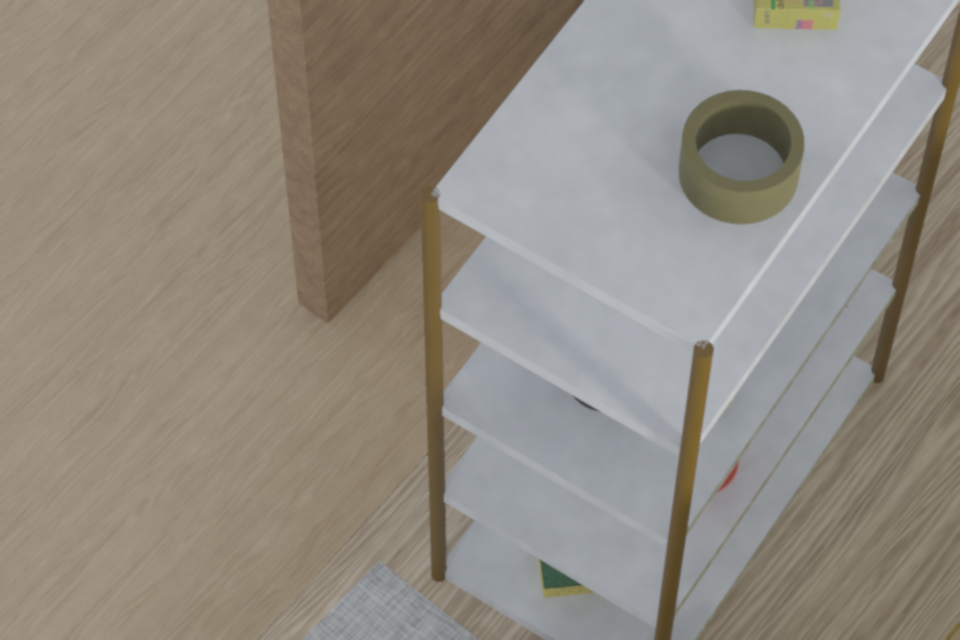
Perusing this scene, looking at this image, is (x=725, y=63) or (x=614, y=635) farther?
(x=614, y=635)

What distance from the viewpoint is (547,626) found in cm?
290.4

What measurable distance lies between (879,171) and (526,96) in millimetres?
362

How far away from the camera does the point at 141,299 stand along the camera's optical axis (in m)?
4.150

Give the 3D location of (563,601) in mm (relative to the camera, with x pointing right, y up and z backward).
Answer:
(84, -284, -2917)

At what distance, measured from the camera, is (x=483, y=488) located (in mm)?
2783

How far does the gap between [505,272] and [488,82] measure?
64.33 inches

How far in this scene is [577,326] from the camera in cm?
246.6

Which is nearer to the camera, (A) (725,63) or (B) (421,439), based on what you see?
(A) (725,63)

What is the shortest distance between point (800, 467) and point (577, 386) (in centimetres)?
61.8

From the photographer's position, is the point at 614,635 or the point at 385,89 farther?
the point at 385,89

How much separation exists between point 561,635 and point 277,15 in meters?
0.984

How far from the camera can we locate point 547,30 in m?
4.172

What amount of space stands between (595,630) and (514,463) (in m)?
0.218

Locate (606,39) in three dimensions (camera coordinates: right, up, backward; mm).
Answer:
(105, 233, -2399)

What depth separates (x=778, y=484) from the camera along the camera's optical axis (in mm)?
2984

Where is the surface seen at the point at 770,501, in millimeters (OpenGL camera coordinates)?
(298, -186, -2974)

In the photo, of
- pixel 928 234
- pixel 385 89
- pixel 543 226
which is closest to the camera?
pixel 543 226

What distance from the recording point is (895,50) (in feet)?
7.856

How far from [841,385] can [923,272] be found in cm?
17.9

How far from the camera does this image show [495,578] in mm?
2930

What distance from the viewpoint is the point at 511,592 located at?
115.05 inches

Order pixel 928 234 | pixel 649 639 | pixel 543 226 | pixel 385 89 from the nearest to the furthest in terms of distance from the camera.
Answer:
pixel 543 226, pixel 649 639, pixel 928 234, pixel 385 89
